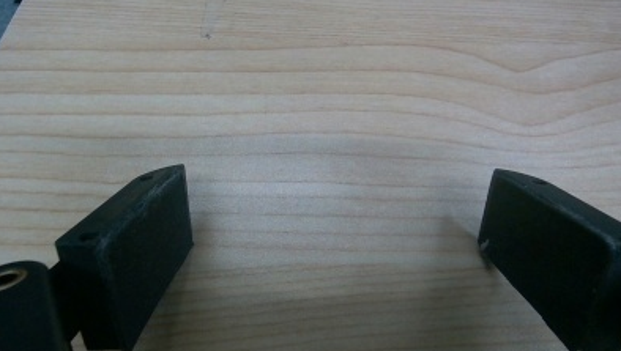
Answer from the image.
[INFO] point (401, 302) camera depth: 9.5 cm
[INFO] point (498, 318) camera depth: 9.4 cm
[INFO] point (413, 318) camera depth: 9.3 cm
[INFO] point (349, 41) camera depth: 13.7 cm
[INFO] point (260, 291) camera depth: 9.5 cm
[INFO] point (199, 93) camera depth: 12.5 cm
